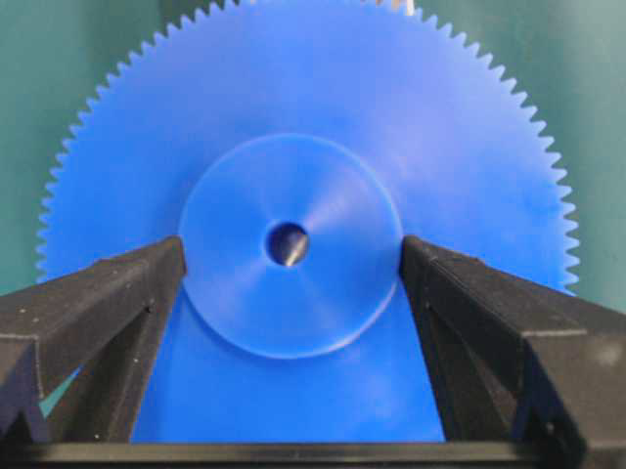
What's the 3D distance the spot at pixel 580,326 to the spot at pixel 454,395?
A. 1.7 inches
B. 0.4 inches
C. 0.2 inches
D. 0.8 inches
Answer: A.
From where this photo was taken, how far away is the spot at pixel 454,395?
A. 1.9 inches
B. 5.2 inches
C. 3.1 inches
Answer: B.
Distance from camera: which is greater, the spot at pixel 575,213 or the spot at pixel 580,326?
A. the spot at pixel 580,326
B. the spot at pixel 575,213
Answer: B.
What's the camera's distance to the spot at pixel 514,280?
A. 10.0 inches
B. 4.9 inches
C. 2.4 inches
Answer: B.
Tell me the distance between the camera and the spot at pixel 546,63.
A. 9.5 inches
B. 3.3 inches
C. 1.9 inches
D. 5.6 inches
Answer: A.
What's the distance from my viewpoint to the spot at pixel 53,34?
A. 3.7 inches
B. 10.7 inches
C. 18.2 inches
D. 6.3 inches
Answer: B.
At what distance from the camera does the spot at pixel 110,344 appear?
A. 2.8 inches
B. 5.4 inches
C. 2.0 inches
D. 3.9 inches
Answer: B.
